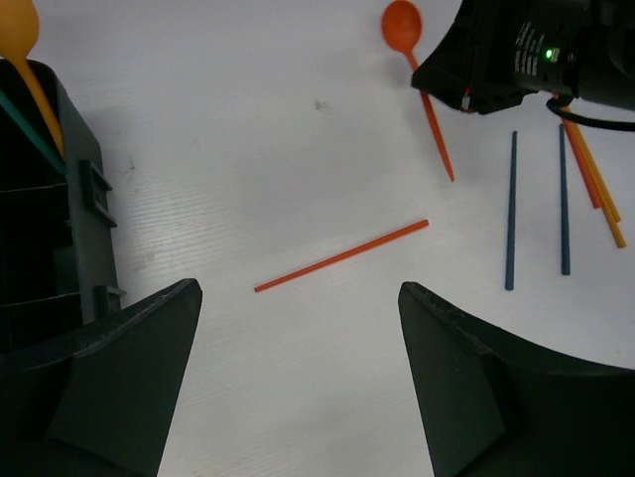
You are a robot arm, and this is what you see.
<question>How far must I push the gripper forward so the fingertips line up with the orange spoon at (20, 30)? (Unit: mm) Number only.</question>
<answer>157</answer>
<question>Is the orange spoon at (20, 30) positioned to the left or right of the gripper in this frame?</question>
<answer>left</answer>
